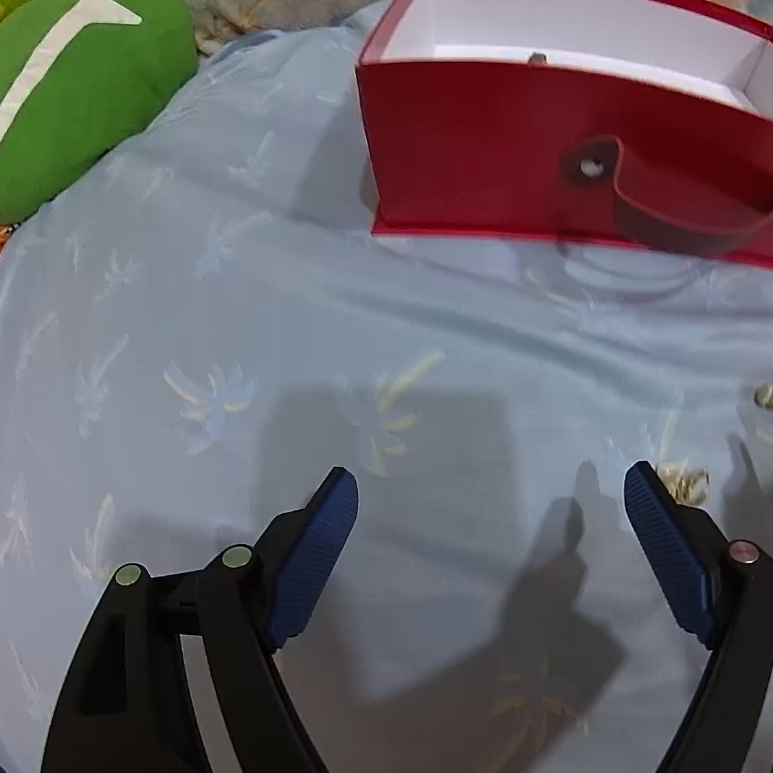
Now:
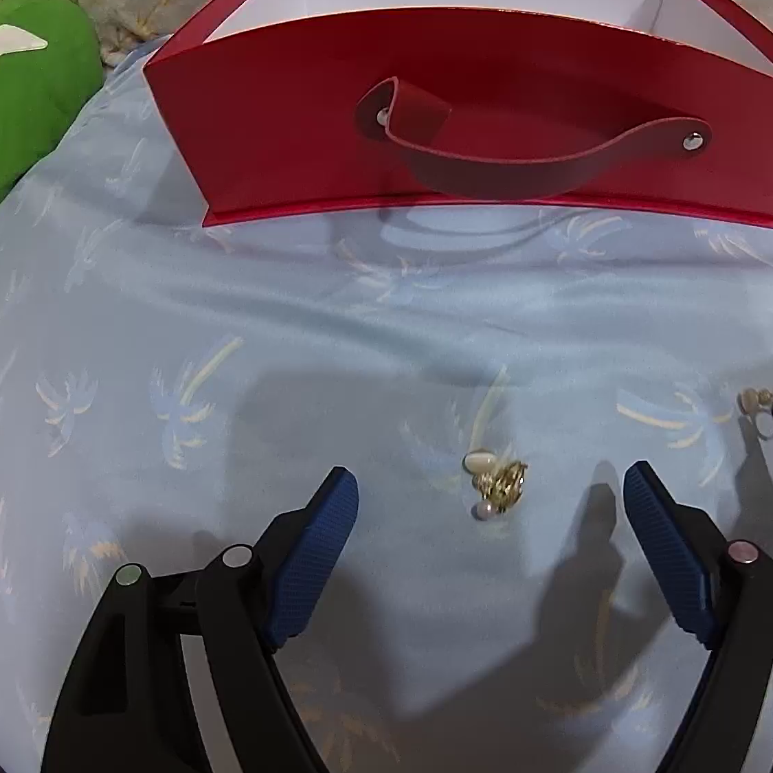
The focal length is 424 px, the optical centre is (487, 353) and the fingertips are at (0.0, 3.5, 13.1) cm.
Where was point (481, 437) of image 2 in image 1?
[667, 452]
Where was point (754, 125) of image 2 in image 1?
out of view
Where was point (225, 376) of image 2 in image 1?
[429, 388]
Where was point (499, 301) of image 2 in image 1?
[672, 339]
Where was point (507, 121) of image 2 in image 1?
[682, 186]
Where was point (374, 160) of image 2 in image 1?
[561, 200]
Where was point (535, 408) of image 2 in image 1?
[702, 429]
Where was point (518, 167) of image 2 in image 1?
[703, 232]
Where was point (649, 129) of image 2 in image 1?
out of view
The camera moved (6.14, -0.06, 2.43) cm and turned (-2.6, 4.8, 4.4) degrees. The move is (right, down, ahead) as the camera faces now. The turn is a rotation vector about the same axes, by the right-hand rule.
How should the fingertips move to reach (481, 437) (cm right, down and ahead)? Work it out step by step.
Match in image 1: (667, 452)
Lens distortion: too large to triangulate
Estimated depth ≈ 13.3 cm
Right of the camera = (x − centre x) × depth ÷ focal length = (481 − 487) × 13.3 ÷ 424 = -0.2 cm
Down from the camera = (y − centre y) × depth ÷ focal length = (437 − 353) × 13.3 ÷ 424 = 2.6 cm
Offset = (right, down, depth) − fingertips = (-0.2, 2.6, 13.3) − (0.0, 3.5, 13.1) = (-0.2, -0.9, 0.2) cm
Is that point where the fingertips would close? yes
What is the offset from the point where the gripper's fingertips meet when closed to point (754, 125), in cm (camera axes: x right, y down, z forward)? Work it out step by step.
Match in image 1: out of view, so can't triangulate
Estimated depth ≈ 14.5 cm
Right of the camera ≈ 12.2 cm
Down from the camera ≈ -10.5 cm
Offset = (right, down, depth) − fingertips = (12.2, -10.5, 14.5) − (0.0, 3.5, 13.1) = (12.2, -14.0, 1.4) cm
Is that point where the fingertips would close? no
